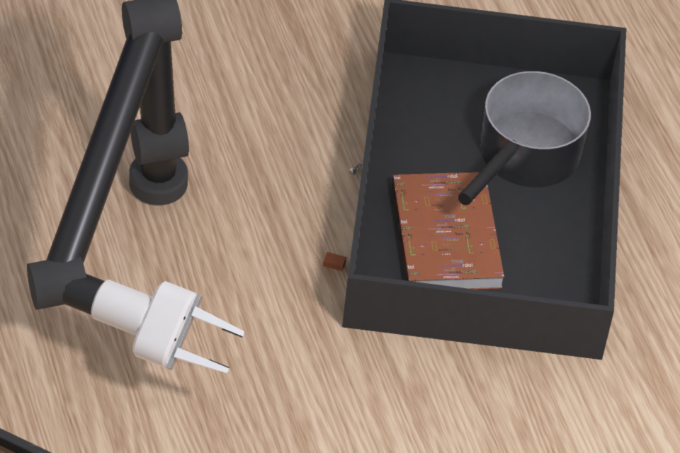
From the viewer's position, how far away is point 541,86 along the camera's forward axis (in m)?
4.189

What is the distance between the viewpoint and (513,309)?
3.849 meters

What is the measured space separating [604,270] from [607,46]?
45.7cm

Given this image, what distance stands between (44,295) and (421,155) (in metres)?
0.731

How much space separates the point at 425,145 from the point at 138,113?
46.9cm

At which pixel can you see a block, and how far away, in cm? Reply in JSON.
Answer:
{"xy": [334, 261], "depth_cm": 399.0}

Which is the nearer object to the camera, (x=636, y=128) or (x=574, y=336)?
(x=574, y=336)

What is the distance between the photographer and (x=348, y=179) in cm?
412.0

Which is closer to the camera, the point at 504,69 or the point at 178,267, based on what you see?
the point at 178,267

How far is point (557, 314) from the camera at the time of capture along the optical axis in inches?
151.45

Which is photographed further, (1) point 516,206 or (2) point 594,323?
(1) point 516,206

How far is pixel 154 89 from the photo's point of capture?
12.862 feet

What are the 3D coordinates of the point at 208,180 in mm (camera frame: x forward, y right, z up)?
(4097, -210, 74)

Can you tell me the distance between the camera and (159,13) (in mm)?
3853

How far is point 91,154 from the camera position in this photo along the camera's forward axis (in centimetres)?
380.9

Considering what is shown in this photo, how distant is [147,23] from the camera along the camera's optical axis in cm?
384.9

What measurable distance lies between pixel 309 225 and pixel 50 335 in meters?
0.459

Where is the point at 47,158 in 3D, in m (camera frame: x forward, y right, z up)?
(4.102, -0.467, 0.108)
